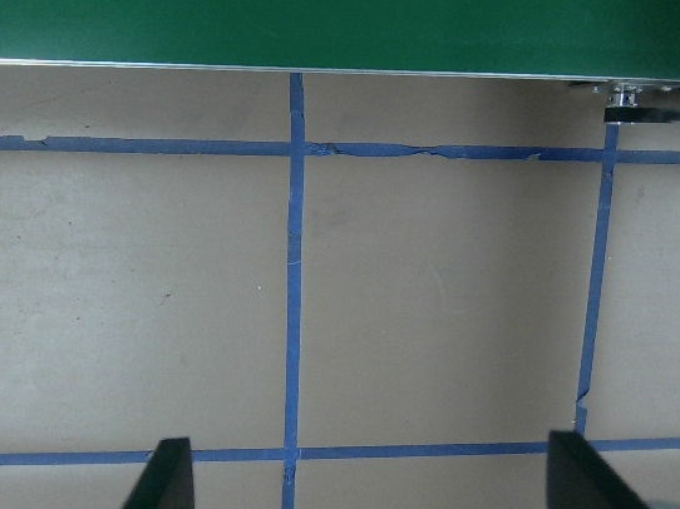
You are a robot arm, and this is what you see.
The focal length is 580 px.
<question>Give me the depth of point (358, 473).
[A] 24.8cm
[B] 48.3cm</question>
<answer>B</answer>
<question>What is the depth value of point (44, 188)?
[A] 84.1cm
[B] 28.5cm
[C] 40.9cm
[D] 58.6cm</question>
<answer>C</answer>
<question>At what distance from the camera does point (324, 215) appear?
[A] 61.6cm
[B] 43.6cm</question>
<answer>B</answer>
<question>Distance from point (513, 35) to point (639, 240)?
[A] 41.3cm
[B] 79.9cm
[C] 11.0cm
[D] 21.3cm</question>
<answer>D</answer>
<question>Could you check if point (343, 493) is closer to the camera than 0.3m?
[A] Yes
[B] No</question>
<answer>B</answer>
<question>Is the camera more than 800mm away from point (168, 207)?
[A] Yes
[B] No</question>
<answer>B</answer>
